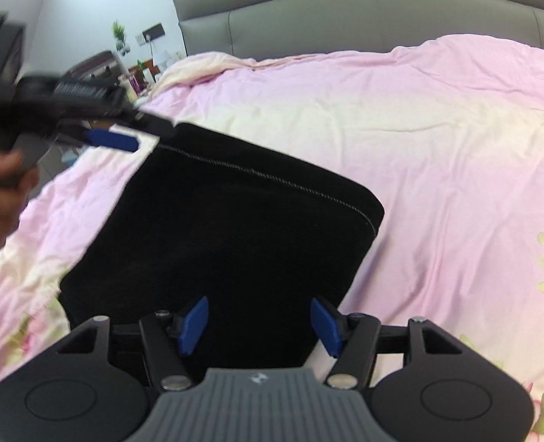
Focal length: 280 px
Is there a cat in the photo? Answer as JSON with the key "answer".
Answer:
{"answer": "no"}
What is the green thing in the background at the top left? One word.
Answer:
Plant
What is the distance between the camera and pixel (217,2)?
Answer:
~1004 millimeters
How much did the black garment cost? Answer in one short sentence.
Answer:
The photo can't show what the black garment cost.
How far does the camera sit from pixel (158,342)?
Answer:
~74 millimeters
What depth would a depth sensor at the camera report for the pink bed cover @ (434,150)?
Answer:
~361 millimeters
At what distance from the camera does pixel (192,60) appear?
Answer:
~858 millimeters
